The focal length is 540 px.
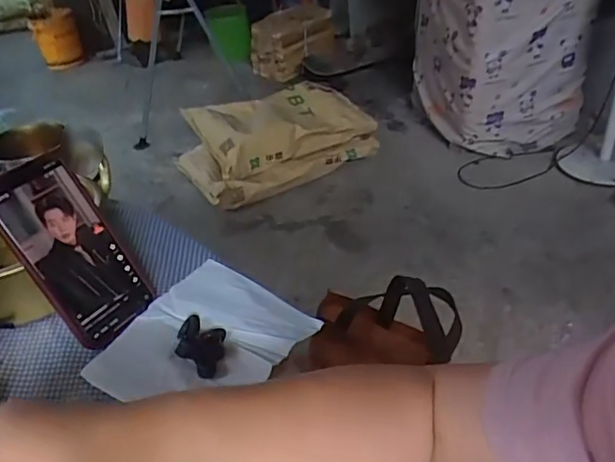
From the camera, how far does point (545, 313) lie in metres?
1.594

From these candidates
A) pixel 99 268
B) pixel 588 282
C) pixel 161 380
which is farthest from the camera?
pixel 588 282

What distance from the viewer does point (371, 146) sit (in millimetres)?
2359

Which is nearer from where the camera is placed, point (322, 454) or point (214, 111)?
point (322, 454)

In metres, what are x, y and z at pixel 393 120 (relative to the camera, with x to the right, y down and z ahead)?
(0.431, -0.556, 2.726)

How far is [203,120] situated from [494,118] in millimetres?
1261

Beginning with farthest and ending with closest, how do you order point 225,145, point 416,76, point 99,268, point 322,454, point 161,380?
point 416,76 → point 225,145 → point 99,268 → point 161,380 → point 322,454

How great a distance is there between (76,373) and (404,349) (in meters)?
0.496

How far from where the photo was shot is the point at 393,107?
281.4 cm

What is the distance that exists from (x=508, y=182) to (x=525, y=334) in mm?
921

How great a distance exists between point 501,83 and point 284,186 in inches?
39.44

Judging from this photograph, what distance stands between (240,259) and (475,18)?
4.580 ft

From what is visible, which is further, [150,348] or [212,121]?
[212,121]

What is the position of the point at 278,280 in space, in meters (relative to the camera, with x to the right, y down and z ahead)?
(-0.094, 0.161, 1.726)

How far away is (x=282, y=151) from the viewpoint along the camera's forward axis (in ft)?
7.426

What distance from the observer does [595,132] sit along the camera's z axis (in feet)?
7.383

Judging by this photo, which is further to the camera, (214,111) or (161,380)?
(214,111)

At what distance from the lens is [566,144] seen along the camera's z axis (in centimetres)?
245.7

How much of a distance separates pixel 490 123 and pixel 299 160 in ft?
2.795

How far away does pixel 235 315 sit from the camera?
46.0 centimetres

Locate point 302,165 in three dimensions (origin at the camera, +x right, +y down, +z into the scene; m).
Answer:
(-0.021, -0.271, 2.230)

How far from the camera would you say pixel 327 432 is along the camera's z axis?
1.031 feet

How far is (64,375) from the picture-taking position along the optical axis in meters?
0.422
